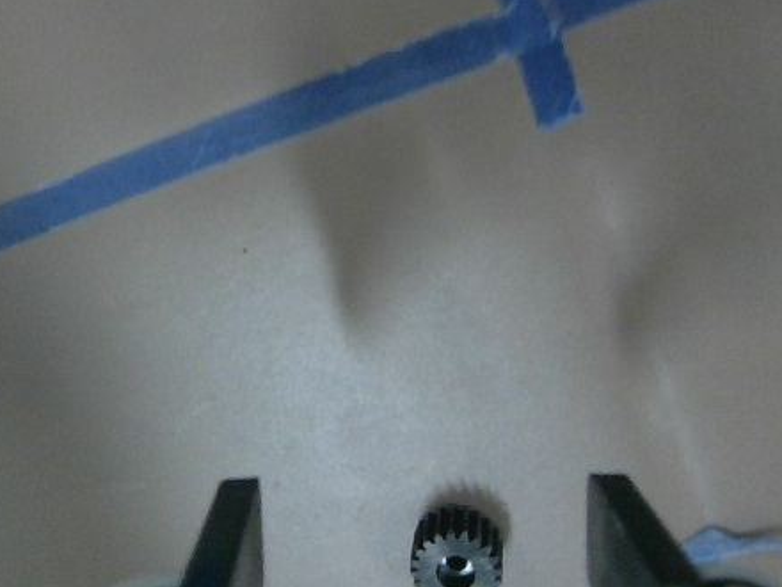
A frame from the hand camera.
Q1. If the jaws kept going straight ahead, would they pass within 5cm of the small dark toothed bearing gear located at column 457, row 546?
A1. yes

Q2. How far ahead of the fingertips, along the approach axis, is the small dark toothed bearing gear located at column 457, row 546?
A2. 3.0cm

